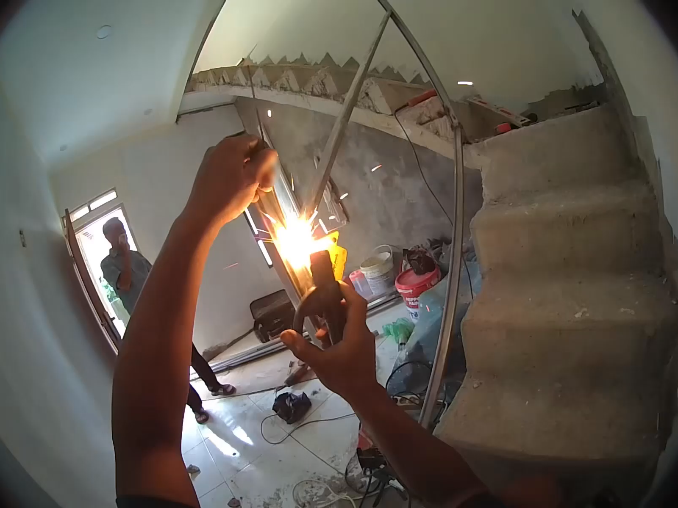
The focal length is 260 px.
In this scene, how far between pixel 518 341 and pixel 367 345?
22.19 inches

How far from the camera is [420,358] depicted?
1.217m

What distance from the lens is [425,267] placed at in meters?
1.637

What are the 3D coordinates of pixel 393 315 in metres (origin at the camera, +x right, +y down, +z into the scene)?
(0.446, 0.504, 2.066)

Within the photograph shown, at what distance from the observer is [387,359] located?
5.137 feet

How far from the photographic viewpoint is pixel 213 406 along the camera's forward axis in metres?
1.682

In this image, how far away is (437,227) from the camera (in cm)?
199.4

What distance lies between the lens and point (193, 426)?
1495 mm

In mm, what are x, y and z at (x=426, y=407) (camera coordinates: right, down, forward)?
(232, 403, 572)

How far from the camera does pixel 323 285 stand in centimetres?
32.4

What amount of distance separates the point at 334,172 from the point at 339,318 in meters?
2.330

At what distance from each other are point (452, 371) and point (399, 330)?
528 millimetres

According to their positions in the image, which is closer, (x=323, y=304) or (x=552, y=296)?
(x=323, y=304)

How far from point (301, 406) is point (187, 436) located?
106.0 cm

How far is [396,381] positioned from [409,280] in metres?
0.675

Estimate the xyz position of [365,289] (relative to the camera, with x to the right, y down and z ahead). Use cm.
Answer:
(26.2, 34.7, 252.4)

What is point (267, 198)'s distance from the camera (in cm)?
34.5

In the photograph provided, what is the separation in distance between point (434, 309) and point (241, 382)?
174.9 centimetres

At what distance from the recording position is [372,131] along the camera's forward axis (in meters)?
2.073
